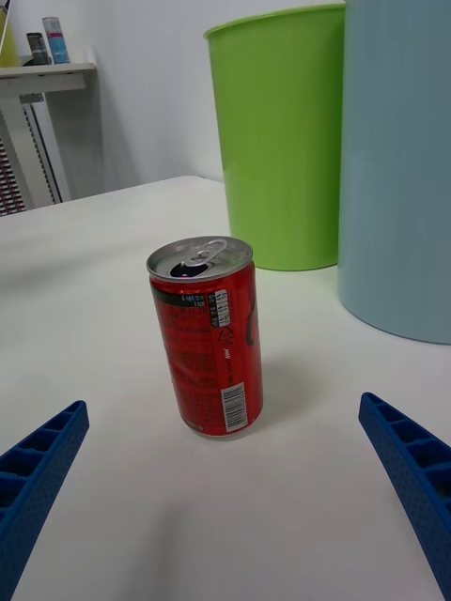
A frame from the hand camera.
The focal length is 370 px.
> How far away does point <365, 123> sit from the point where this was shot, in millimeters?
Depth: 233 mm.
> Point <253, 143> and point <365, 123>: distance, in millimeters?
Roughly 128 mm.
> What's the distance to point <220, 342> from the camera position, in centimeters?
Roughly 17.5 cm.
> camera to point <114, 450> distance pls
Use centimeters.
About 21.1 cm.
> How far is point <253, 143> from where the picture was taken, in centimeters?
About 33.9 cm from the camera.
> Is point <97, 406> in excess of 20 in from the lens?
nope
